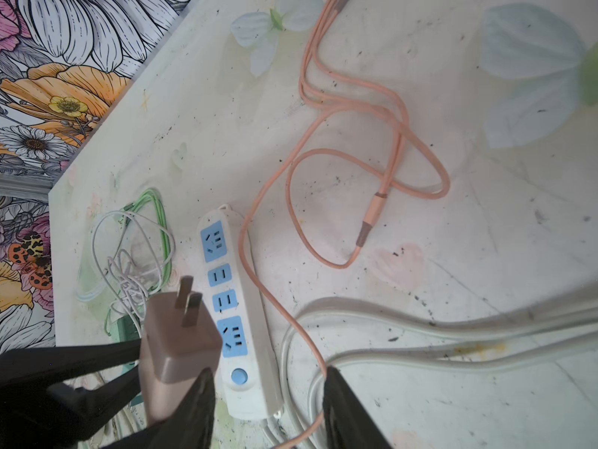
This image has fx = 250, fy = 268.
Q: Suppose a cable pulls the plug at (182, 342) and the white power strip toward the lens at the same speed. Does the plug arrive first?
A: yes
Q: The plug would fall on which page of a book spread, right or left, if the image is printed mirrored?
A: right
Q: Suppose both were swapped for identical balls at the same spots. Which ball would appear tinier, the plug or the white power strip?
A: the white power strip
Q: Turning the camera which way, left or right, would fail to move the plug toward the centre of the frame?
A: right
